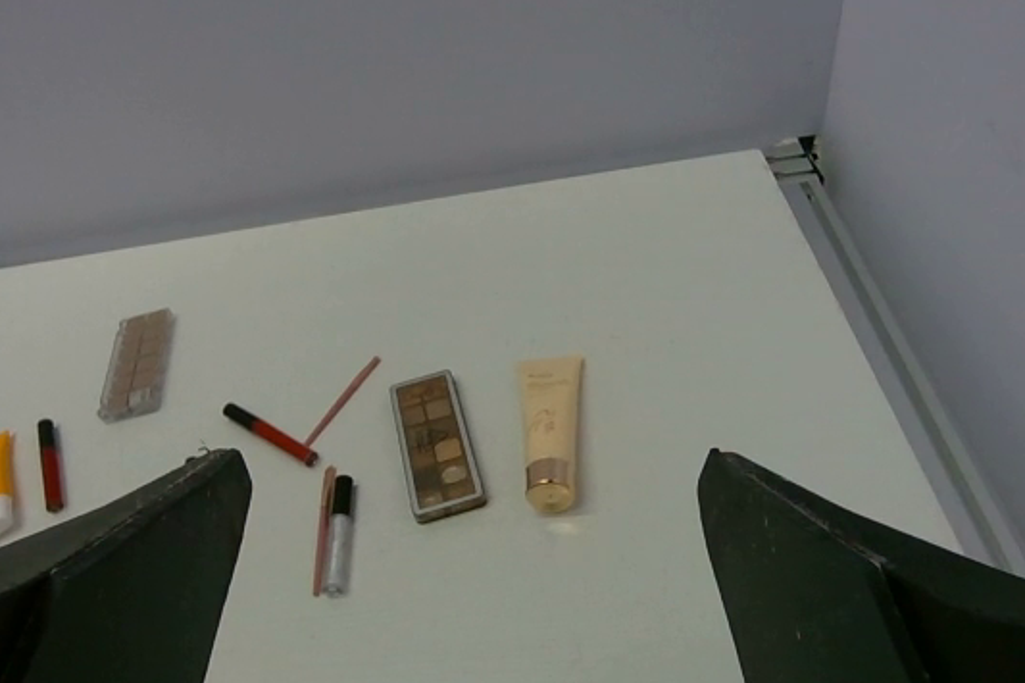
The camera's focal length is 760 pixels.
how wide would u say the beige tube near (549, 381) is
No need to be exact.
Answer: 36 mm
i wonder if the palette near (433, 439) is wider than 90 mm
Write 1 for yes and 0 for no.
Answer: 0
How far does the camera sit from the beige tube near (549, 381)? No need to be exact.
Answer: 573 mm
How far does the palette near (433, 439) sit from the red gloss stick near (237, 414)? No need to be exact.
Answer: 171 mm
